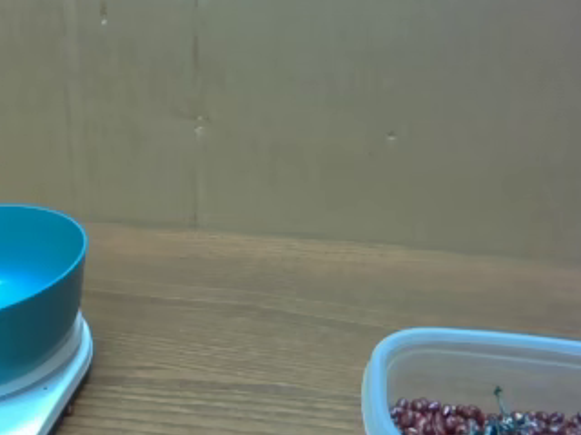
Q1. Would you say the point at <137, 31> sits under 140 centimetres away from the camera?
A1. Yes.

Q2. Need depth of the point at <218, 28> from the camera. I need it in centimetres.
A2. 57.4 centimetres.

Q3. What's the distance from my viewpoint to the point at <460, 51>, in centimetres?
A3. 56.3 centimetres.

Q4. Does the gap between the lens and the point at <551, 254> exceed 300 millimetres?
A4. Yes.

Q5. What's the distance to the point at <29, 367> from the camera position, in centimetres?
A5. 32.5 centimetres.

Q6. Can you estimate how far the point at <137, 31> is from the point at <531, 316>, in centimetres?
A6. 44.1 centimetres.

